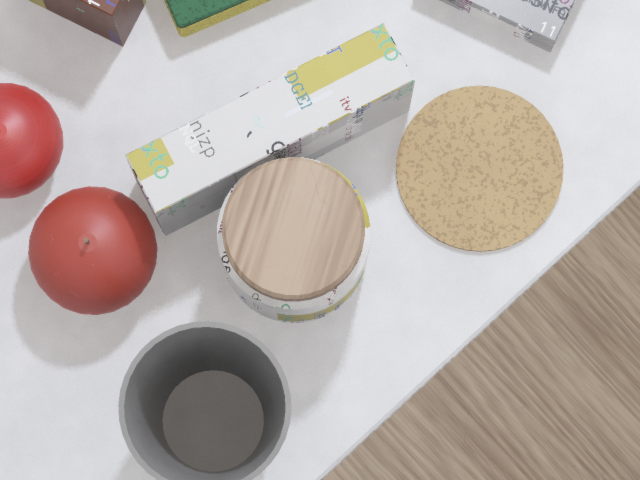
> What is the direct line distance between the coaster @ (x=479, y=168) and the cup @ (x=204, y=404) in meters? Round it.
About 0.2 m
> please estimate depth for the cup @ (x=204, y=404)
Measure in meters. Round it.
About 1.4 m
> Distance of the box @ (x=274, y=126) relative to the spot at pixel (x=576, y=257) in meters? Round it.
About 0.8 m
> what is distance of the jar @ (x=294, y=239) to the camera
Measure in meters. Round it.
About 1.3 m
